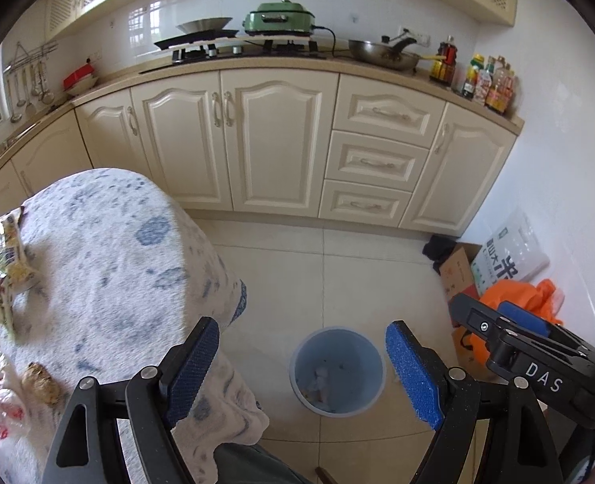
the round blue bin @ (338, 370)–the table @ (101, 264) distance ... 0.760m
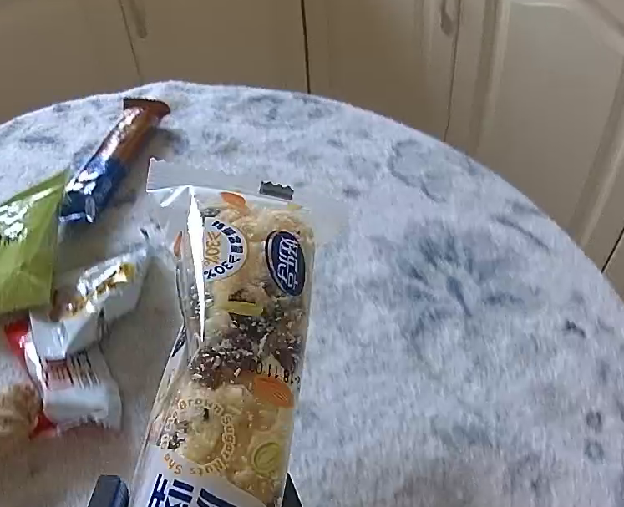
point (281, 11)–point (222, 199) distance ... 1.059m
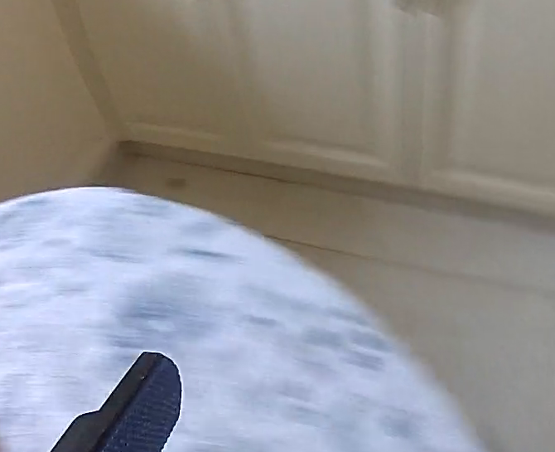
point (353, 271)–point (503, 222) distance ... 0.354m
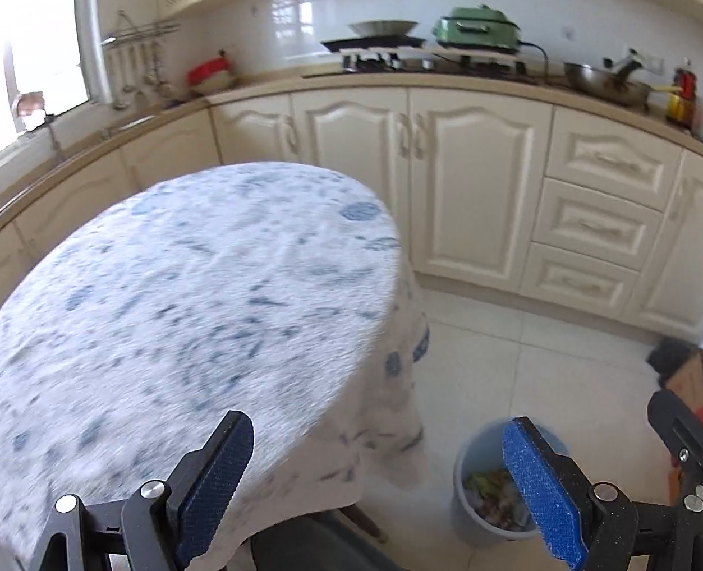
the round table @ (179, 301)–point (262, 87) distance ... 1.064m
